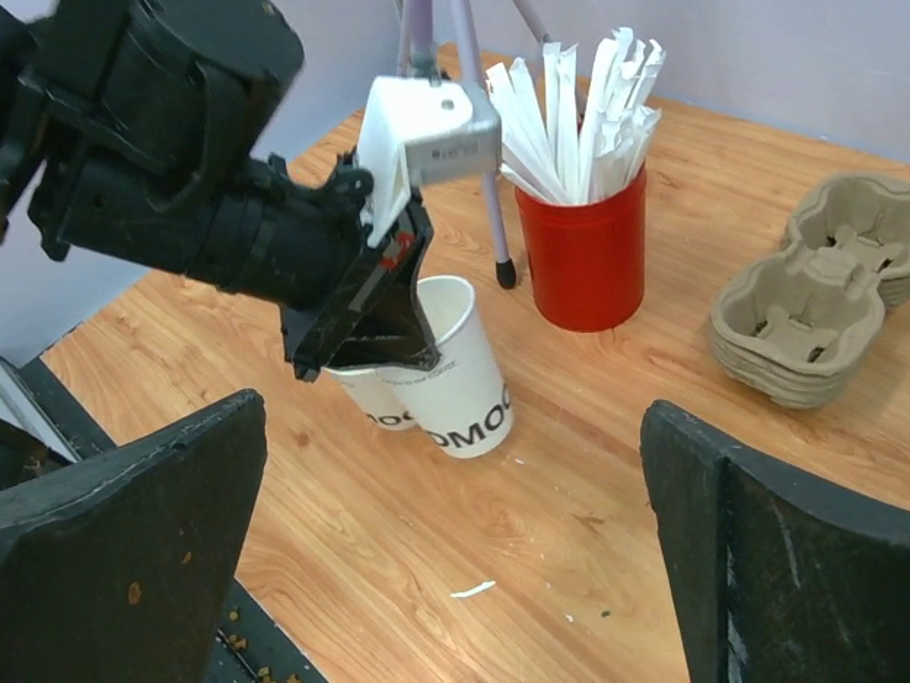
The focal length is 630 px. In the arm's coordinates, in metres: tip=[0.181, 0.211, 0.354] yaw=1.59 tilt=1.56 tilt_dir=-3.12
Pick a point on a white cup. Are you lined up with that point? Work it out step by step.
White cup: pixel (454, 397)
Going straight down, the gripper lands at: (562, 678)
Gap right in the picture ≈ -0.048 m
Gap up in the picture ≈ 0.145 m
Picture right, in the arm's axes = (cos(yaw), sin(yaw)) = (cos(1.59), sin(1.59)) = (-0.019, 1.000)
Picture up, in the arm's axes = (-sin(yaw), cos(yaw)) = (-1.000, -0.019)
Move = gap right × picture right + gap up × picture up = -0.048 × (-0.019, 1.000) + 0.145 × (-1.000, -0.019) = (-0.144, -0.051) m
New position = tip + move = (0.181, 0.211) + (-0.144, -0.051) = (0.037, 0.160) m
Distance to move = √((-0.144)² + (-0.051)²) = 0.153 m
Lined up (within 0.02 m)? 0.153 ≥ 0.02, so no
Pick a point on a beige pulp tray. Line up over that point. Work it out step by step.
Beige pulp tray: pixel (798, 314)
Going straight down, the gripper lands at: (562, 678)
Gap right in the picture ≈ 0.214 m
Gap up in the picture ≈ 0.242 m
Picture right, in the arm's axes = (cos(yaw), sin(yaw)) = (cos(1.59), sin(1.59)) = (-0.019, 1.000)
Picture up, in the arm's axes = (-sin(yaw), cos(yaw)) = (-1.000, -0.019)
Move = gap right × picture right + gap up × picture up = 0.214 × (-0.019, 1.000) + 0.242 × (-1.000, -0.019) = (-0.246, 0.209) m
New position = tip + move = (0.181, 0.211) + (-0.246, 0.209) = (-0.065, 0.420) m
Distance to move = √((-0.246)² + 0.209²) = 0.323 m
Lined up to begin with (within 0.02 m)? 0.323 ≥ 0.02, so no
